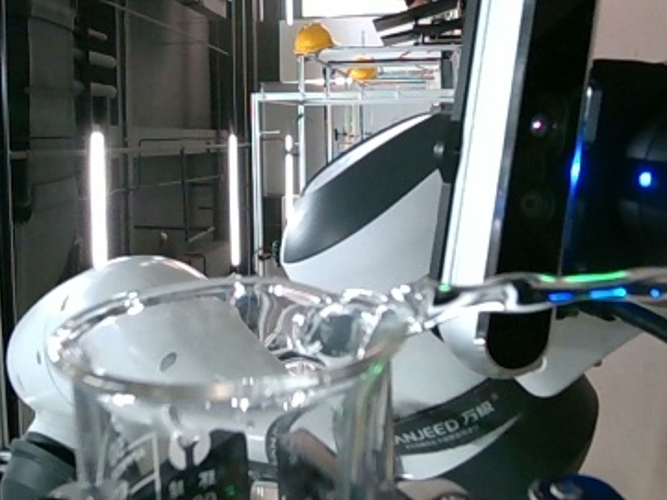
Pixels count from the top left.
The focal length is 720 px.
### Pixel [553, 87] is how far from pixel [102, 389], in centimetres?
Looks like 11.6 centimetres.

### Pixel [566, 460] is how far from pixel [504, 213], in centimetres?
Looks like 14.3 centimetres.

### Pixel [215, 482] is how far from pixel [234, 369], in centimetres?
Looks like 3.4 centimetres.

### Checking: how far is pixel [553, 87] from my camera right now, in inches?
The camera is 6.3 inches from pixel [553, 87].

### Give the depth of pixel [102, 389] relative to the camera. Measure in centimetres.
Estimated at 9.6 centimetres.

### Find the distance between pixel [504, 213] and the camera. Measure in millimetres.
The camera is 163 millimetres from pixel [504, 213].

